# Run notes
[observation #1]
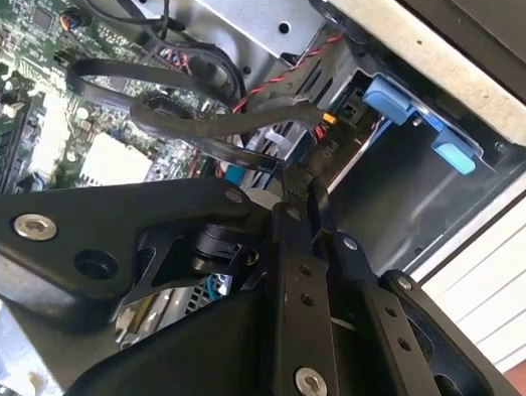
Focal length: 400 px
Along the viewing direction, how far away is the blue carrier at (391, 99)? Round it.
5 inches
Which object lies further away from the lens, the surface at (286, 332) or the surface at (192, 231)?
The surface at (192, 231)
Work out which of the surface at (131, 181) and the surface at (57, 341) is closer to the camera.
The surface at (57, 341)
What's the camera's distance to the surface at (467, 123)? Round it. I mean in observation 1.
6 inches
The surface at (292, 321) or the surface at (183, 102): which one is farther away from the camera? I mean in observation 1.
The surface at (183, 102)
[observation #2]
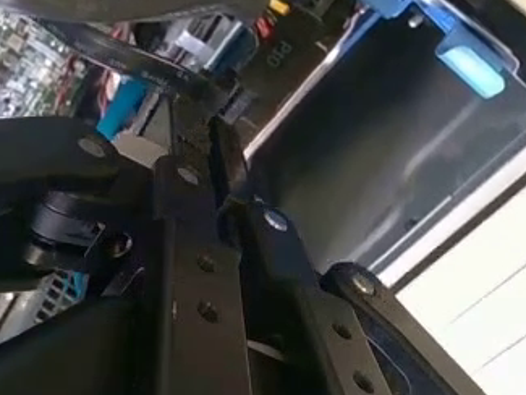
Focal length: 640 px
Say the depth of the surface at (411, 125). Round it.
8 inches
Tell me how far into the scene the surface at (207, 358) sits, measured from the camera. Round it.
3 inches
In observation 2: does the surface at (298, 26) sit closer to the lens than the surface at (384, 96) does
Yes
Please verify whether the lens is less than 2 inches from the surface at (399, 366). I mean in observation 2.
No
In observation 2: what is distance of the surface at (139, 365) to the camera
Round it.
3 inches
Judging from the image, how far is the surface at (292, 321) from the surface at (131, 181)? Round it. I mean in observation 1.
11 inches
